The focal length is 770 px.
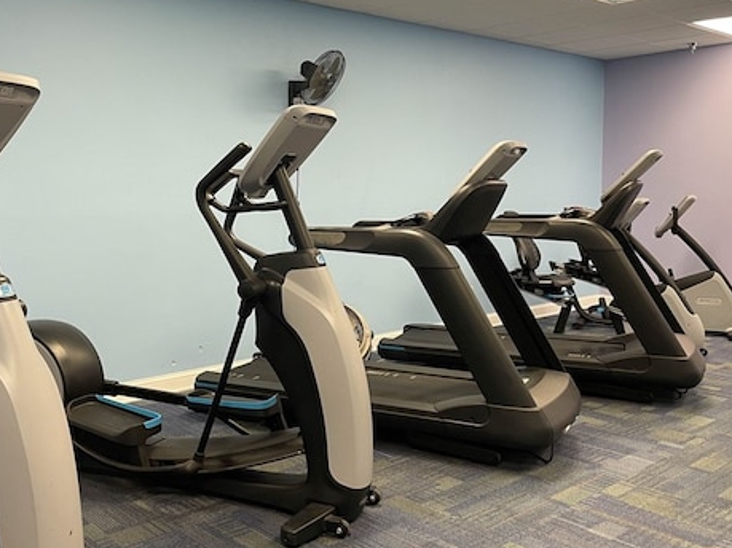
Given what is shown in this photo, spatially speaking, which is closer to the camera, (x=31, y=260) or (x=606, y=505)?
(x=606, y=505)

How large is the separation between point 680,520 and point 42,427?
7.81 ft

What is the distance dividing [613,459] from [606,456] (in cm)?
5

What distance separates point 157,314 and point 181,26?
179 cm

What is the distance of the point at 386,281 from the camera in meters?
6.13

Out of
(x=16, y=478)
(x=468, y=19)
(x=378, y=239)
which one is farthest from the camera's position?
(x=468, y=19)

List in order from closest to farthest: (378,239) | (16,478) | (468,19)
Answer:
(16,478) → (378,239) → (468,19)

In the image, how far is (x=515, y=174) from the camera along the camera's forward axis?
7.22 metres

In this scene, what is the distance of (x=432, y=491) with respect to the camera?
331 cm

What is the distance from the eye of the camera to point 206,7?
4.74 metres

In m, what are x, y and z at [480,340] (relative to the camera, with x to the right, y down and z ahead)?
(0.53, 0.30, 3.59)

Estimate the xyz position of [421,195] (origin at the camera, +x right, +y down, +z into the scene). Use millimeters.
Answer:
(457, -654, 6349)

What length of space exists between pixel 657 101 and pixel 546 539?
5981 mm

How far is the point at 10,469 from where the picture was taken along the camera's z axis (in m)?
1.87

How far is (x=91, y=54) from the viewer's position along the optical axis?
4.23 m

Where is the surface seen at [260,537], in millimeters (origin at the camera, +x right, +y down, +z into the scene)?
(-382, 950, 2817)

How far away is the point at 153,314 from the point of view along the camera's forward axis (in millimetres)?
4679

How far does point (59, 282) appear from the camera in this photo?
423cm

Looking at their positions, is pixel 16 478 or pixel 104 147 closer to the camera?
pixel 16 478

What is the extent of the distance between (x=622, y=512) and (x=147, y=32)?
3575mm

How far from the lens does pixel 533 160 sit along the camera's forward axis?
7394 mm

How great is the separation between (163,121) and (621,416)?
3172 millimetres

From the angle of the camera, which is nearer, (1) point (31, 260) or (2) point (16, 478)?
(2) point (16, 478)
